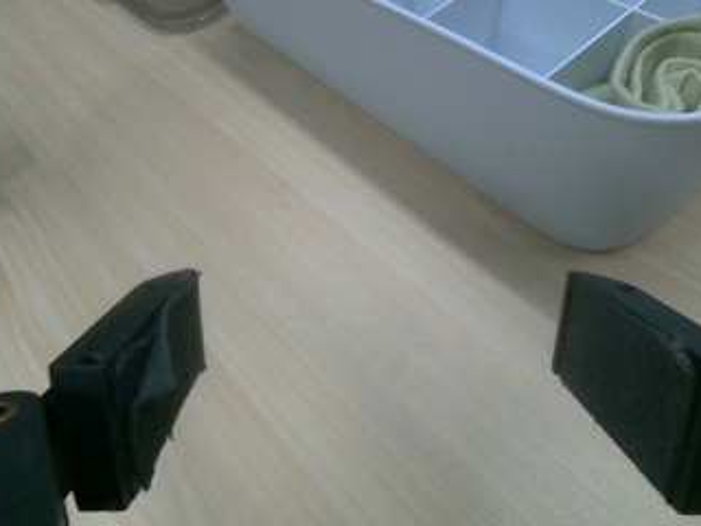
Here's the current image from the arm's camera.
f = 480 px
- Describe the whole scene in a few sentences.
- A light wood-grain surface fills most of the view, with a dark gripper finger on each side. At the top right is a pale grey-white container split into compartments, one of which holds a rolled pale green cloth. Part of a clear or greyish curved object shows at the top left edge.
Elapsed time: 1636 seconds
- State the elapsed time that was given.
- The elapsed time is 1636 seconds.
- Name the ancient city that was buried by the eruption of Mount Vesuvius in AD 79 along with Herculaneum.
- The city of Pompeii was buried by that eruption.
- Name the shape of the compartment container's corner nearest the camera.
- Rounded
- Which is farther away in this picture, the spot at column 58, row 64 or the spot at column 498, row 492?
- The spot at column 58, row 64.
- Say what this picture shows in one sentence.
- Two dark gripper fingers are held open over a light wood-grain surface, with a pale divided container holding a rolled green cloth nearby.
